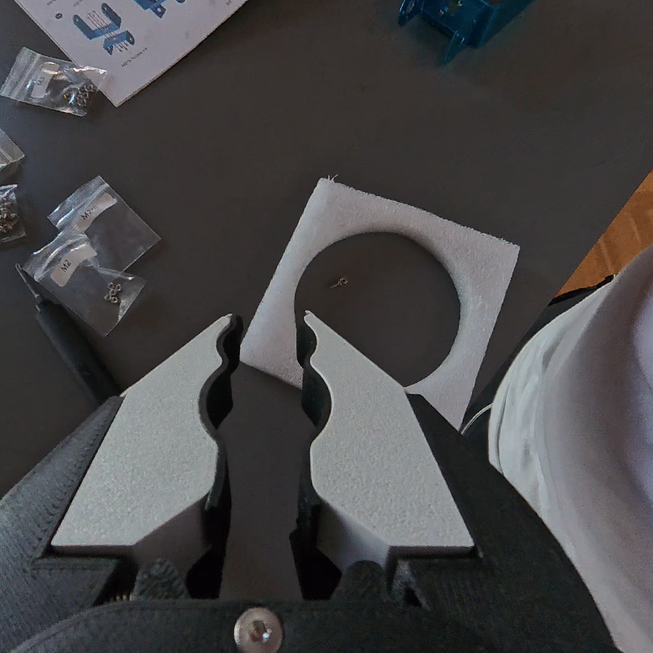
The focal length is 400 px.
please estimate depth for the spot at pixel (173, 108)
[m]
0.264 m.

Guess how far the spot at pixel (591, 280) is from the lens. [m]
1.411 m.

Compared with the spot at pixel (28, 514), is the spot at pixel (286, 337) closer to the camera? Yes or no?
No.

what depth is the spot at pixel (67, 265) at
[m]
0.211 m.

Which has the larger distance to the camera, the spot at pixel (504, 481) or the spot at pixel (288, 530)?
The spot at pixel (288, 530).

